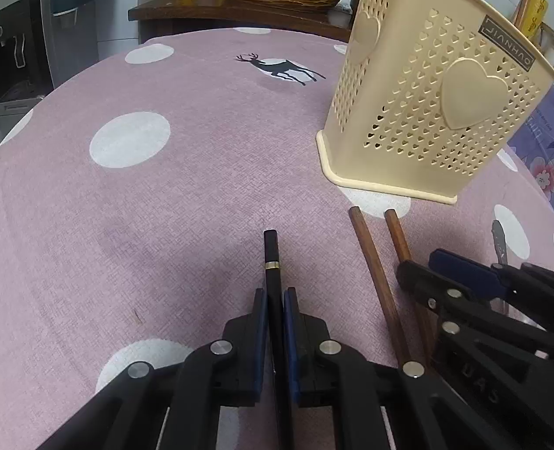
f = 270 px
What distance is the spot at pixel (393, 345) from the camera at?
around 126 millimetres
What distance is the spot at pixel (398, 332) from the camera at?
around 128 millimetres
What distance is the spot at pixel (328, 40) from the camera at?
around 411 millimetres
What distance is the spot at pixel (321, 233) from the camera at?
around 159 millimetres
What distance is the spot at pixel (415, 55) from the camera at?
around 100 millimetres
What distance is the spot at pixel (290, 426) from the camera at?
around 91 millimetres
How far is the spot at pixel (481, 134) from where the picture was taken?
around 137 millimetres
